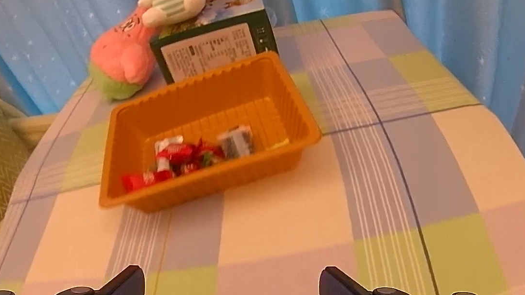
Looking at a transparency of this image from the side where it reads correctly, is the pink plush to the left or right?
left
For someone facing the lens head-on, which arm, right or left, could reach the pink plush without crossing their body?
right
